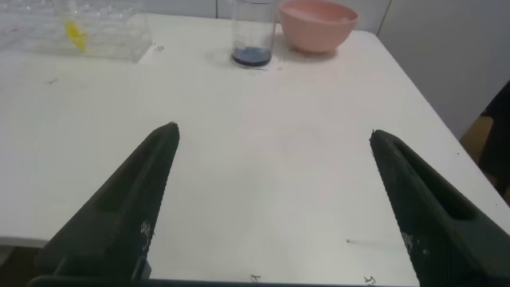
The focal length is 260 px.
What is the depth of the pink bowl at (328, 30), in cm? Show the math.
Actual size ≈ 12.8 cm
Edges: (282, 26), (355, 26)
Size in pixels = 355 - 282 = 73 px
Distance = focal length × actual size / size in pixels = 260 × 12.8 / 73 = 45.6 cm
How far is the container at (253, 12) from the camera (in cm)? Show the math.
Actual size ≈ 6.8 cm
Edges: (232, 32), (273, 33)
Size in pixels = √((273 - 232)² + (33 - 32)²) = 41 px
Distance = focal length × actual size / size in pixels = 260 × 6.8 / 41 = 43.1 cm
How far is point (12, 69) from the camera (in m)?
0.406
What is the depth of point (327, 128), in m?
0.345
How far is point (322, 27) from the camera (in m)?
0.436
